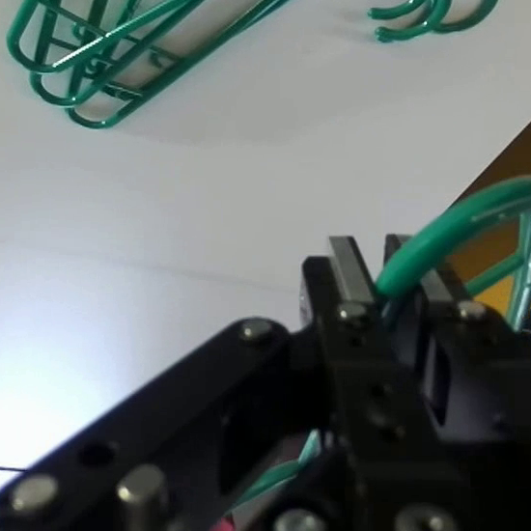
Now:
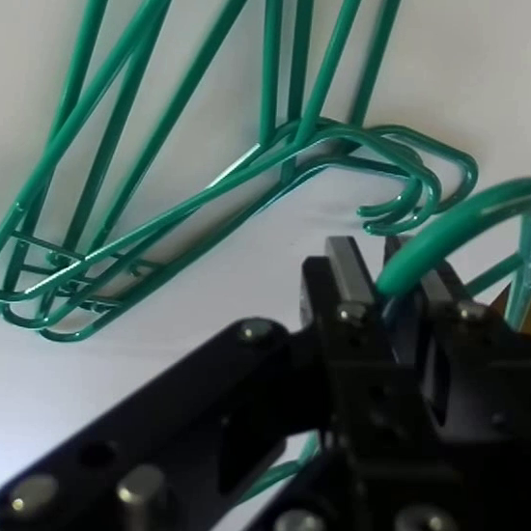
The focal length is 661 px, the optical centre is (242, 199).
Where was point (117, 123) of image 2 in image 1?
out of view
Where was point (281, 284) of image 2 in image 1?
[296, 93]
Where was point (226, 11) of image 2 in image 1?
out of view
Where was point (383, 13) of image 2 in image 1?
out of view
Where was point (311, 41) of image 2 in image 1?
out of view
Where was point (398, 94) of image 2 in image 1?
out of view
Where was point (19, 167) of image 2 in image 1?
out of view
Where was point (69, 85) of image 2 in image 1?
out of view
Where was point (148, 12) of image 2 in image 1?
out of view
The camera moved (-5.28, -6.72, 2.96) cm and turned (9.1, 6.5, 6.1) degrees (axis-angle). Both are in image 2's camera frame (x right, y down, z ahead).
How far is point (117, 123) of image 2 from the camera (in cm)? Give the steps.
In image 1: out of view, so can't triangulate
Depth ≈ 37.5 cm
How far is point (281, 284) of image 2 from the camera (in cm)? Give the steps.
In image 1: (296, 93)
Lens distortion: small
With the camera's turn undone = (296, 93) rotated by (-9.1, -6.5, -6.1) degrees = (215, 198)
Parallax in y = 198 - 284 = -86 px
Pixels from centre = 198 - 199 = -1 px
Depth = (focal length · move down - pixels from centre · move ahead) / parallax = (661 · (-6.72) - (-1) · 2.96) / (-86) = (-4441.92 - (-2.96)) / (-86) = -4438.96 / (-86) = 51.6 cm
